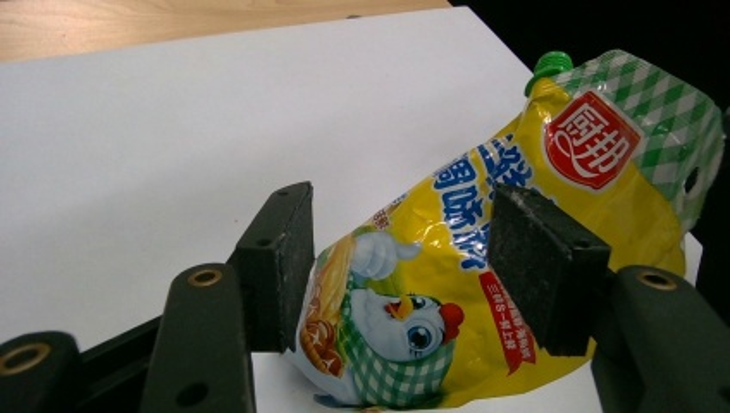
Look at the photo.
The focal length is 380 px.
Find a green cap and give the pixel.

(553, 64)

